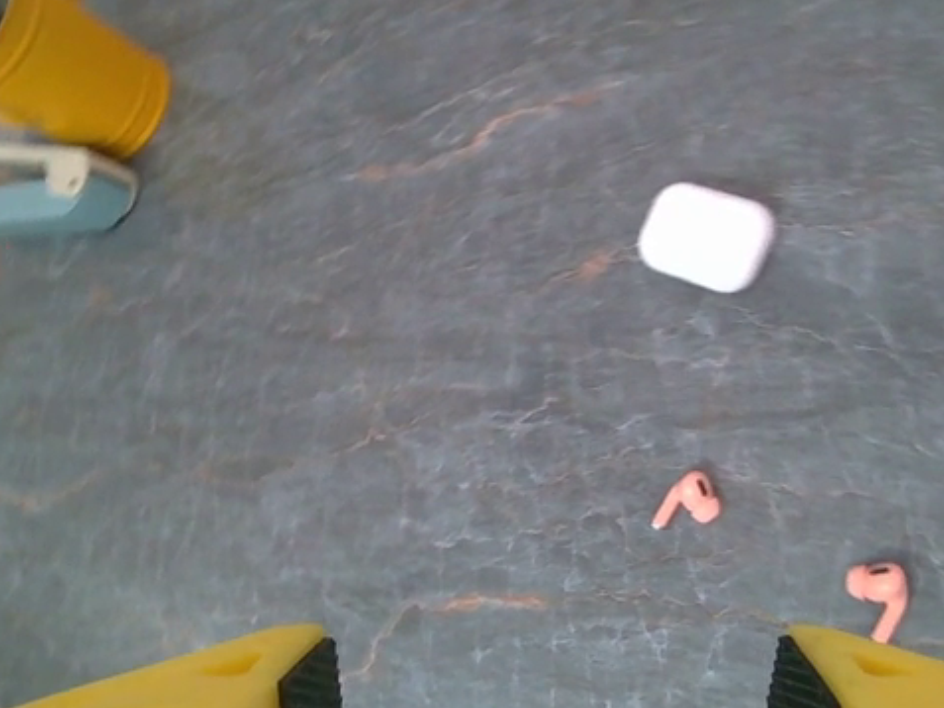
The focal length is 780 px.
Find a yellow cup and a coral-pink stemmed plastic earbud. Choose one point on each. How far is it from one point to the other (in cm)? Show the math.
Yellow cup: pixel (58, 74), depth ≈ 50.5 cm
Coral-pink stemmed plastic earbud: pixel (691, 493), depth ≈ 33.4 cm
Difference in the image plane ≈ 45.8 cm
Depth difference = 50.5 - 33.4 = 17.1 cm
Straight-line distance = sqrt(difference in the image plane^2 + depth difference^2) = sqrt(45.8^2 + 17.1^2) = 48.9 cm
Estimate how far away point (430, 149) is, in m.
0.46
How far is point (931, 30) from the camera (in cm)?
35.6
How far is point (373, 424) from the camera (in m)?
0.43
